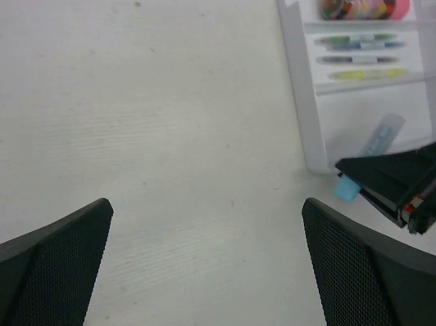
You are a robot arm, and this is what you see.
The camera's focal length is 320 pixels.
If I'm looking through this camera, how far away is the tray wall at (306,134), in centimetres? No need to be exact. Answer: The camera is 39 centimetres from the tray wall at (306,134).
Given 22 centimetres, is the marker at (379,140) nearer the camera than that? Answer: no
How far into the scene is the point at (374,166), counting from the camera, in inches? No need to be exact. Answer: Close to 13 inches.
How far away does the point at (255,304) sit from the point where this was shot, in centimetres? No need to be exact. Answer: The depth is 37 centimetres.
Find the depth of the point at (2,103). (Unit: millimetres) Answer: Depth: 273 millimetres.
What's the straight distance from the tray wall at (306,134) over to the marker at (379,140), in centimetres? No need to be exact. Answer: My estimate is 12 centimetres.
